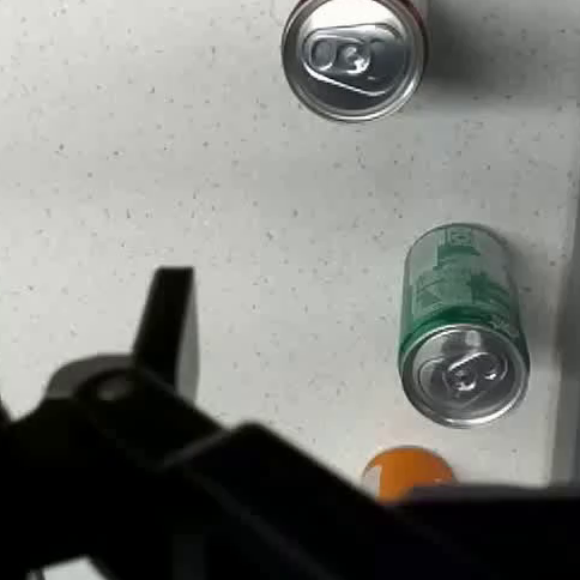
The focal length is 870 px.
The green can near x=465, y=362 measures 0.053 meters across.
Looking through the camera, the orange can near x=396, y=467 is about 0.506 meters away.
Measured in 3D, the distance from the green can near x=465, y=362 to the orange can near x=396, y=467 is 0.156 meters.
